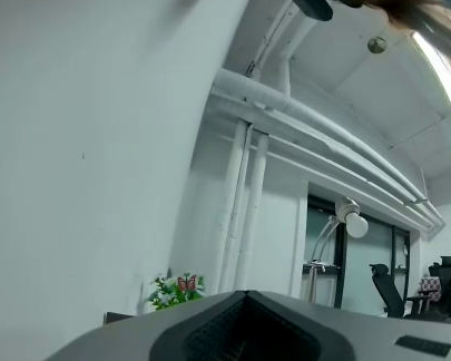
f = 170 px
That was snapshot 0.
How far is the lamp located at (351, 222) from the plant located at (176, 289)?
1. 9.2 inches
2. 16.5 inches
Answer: 2
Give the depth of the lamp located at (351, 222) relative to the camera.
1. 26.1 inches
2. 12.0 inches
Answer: 2
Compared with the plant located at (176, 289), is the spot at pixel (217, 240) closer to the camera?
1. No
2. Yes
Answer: 1
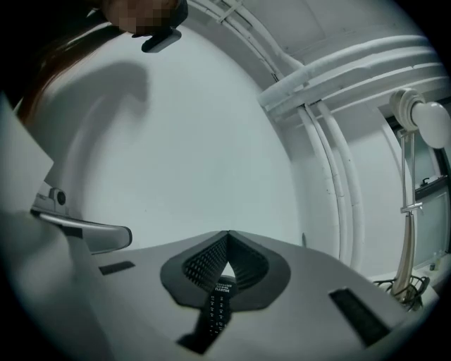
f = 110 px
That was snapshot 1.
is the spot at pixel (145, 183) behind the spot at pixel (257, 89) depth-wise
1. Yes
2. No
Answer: 2
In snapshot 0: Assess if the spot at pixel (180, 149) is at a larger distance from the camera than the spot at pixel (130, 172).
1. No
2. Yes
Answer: 2
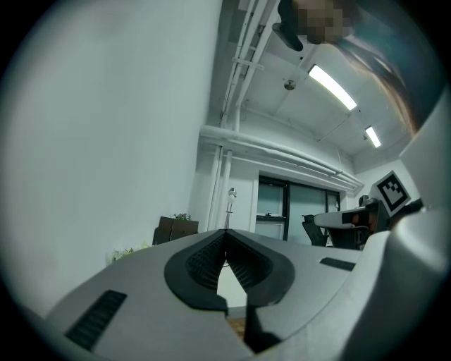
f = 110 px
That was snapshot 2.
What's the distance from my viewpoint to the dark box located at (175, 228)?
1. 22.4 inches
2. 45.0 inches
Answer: 1
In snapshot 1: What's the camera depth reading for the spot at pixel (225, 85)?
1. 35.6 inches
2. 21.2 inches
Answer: 2
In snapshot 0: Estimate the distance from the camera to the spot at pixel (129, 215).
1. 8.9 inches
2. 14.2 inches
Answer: 1
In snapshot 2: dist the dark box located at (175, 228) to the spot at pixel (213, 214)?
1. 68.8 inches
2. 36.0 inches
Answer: 2
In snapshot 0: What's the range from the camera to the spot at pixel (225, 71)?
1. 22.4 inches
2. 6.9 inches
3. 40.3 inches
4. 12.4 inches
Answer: 3
